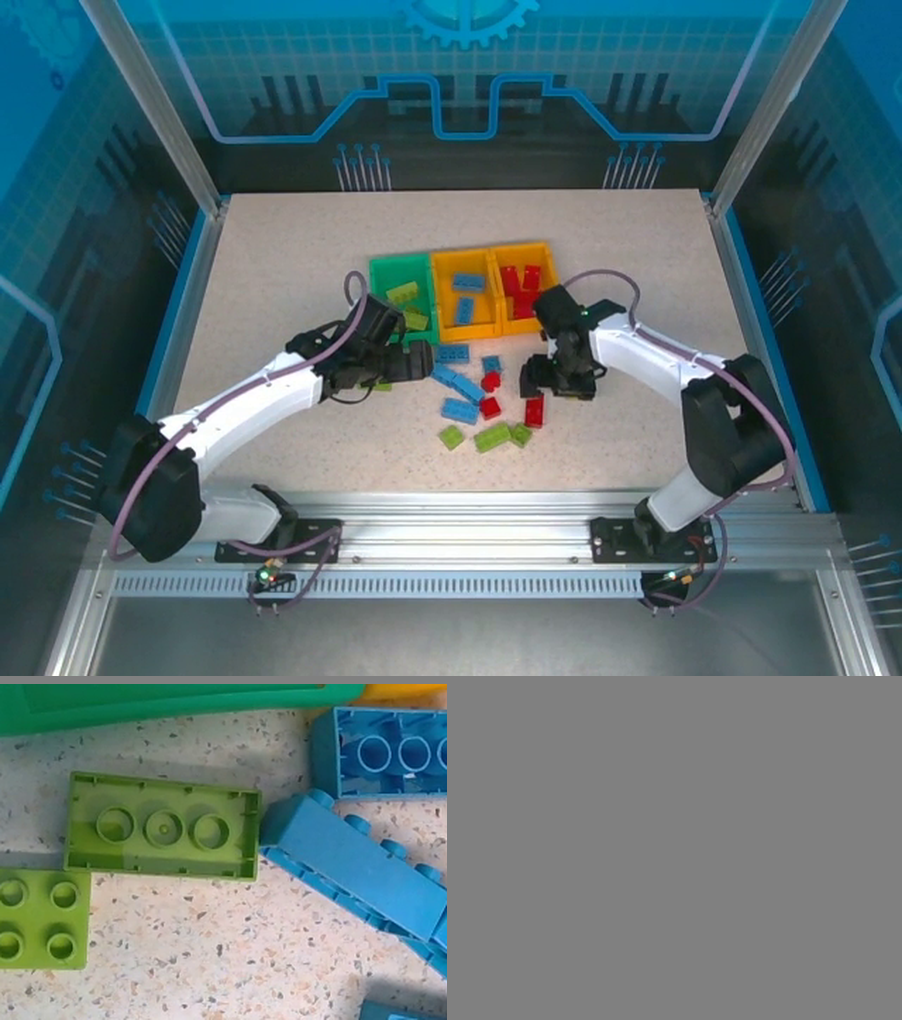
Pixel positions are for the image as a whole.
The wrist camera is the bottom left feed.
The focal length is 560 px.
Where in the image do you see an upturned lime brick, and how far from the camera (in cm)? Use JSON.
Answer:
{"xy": [162, 825], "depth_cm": 18.7}

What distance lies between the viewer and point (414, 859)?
8.69 inches

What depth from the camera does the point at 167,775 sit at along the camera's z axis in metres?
0.196

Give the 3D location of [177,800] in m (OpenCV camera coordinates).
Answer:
(-0.016, -0.018, 0.188)

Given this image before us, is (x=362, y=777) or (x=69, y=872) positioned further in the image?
(x=362, y=777)

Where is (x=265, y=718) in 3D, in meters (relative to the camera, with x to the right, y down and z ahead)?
(0.016, -0.050, 0.205)

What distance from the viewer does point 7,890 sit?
0.570 feet

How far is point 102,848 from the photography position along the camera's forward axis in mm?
181

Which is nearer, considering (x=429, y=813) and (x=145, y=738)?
(x=145, y=738)

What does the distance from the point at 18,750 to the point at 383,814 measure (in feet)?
0.448

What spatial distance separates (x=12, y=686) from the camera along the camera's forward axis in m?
0.144

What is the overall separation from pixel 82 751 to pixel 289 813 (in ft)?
0.240

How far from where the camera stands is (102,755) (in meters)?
0.190

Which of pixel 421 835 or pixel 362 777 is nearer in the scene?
pixel 362 777

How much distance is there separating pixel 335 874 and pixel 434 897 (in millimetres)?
38

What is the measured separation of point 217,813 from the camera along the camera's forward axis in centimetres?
19.1

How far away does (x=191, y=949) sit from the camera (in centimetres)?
19.8

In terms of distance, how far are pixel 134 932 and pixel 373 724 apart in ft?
0.372
